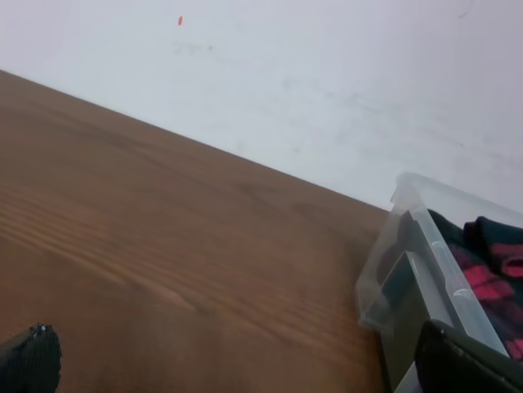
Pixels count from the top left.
Operator: How far does the TCP still need to travel forward to reach the level of the container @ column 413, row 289 in mm? Number only.
Robot: 167
Operator: Should the end effector go left or right so it's aligned with the container?
Robot: right
